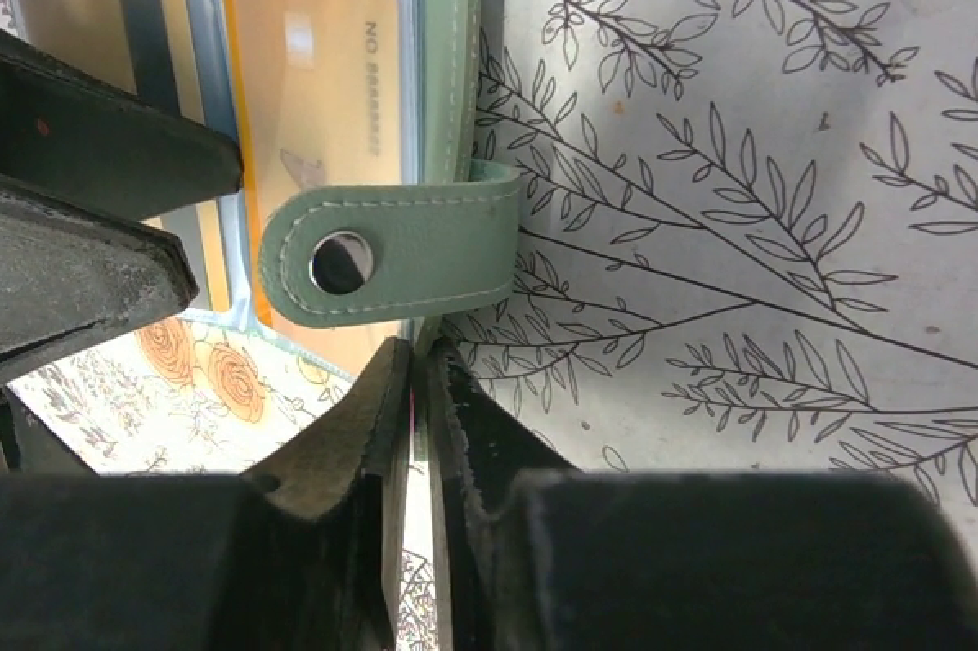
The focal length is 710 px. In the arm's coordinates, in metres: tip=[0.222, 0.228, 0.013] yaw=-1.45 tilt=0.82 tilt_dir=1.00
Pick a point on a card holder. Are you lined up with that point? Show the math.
Card holder: pixel (360, 242)
Going straight down, the gripper lands at: (444, 338)
Offset right in the picture ≈ 0.012 m, after correcting for the viewing angle (in raw pixels, the point is left of the landing spot)
Offset up in the picture ≈ 0.036 m
Picture right, in the arm's axes = (cos(yaw), sin(yaw)) = (cos(-1.45), sin(-1.45)) = (0.121, -0.993)
Picture up, in the arm's axes = (-sin(yaw), cos(yaw)) = (0.993, 0.121)
Move = offset right · picture right + offset up · picture up = 0.012 · (0.121, -0.993) + 0.036 · (0.993, 0.121) = (0.037, -0.008) m
Goal = tip + move = (0.222, 0.228) + (0.037, -0.008) = (0.259, 0.220) m
Distance to move = √(0.037² + (-0.008)²) = 0.038 m
Lined up (within 0.02 m)? 0.038 ≥ 0.02, so no
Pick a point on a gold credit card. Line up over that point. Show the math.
Gold credit card: pixel (311, 30)
Going straight down, the gripper lands at: (444, 338)
Offset right in the picture ≈ -0.026 m
Offset up in the picture ≈ 0.064 m
Picture right, in the arm's axes = (cos(yaw), sin(yaw)) = (cos(-1.45), sin(-1.45)) = (0.121, -0.993)
Picture up, in the arm's axes = (-sin(yaw), cos(yaw)) = (0.993, 0.121)
Move = offset right · picture right + offset up · picture up = -0.026 · (0.121, -0.993) + 0.064 · (0.993, 0.121) = (0.060, 0.034) m
Goal = tip + move = (0.222, 0.228) + (0.060, 0.034) = (0.282, 0.262) m
Distance to move = √(0.060² + 0.034²) = 0.069 m
Already lined up (within 0.02 m)? 0.069 ≥ 0.02, so no
